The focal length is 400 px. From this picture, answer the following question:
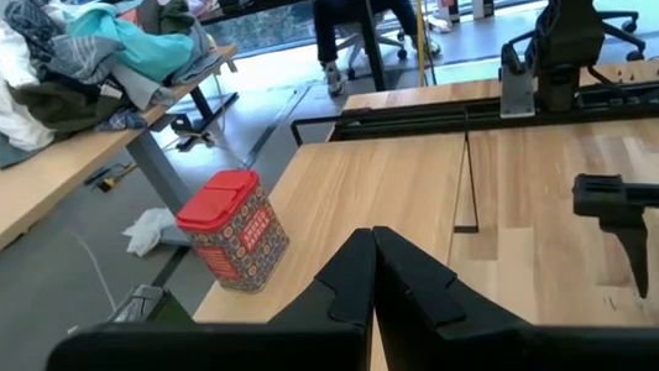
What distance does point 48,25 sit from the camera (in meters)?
1.028

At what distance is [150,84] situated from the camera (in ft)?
3.619

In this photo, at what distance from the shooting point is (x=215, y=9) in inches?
80.47

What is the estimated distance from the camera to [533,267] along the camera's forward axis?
446 mm

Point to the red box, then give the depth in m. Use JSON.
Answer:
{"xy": [233, 230], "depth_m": 0.303}

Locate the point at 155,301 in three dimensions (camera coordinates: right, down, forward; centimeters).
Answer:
(-10.7, 7.1, 24.4)

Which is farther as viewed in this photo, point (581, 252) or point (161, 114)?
point (161, 114)

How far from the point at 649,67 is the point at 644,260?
1.704ft

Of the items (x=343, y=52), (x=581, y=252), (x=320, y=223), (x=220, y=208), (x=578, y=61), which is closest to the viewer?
(x=220, y=208)

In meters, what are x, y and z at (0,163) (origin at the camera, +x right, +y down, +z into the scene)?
(-0.897, -0.059, 1.077)

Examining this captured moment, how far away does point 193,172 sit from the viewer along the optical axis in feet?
8.143

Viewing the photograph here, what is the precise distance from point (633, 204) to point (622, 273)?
16.4 centimetres

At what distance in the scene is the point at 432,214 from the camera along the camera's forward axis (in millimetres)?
346

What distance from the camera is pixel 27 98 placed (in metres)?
1.002

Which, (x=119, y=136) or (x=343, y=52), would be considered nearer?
(x=119, y=136)

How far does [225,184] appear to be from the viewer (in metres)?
0.326

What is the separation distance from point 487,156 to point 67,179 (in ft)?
2.921

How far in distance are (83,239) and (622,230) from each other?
98.37 inches
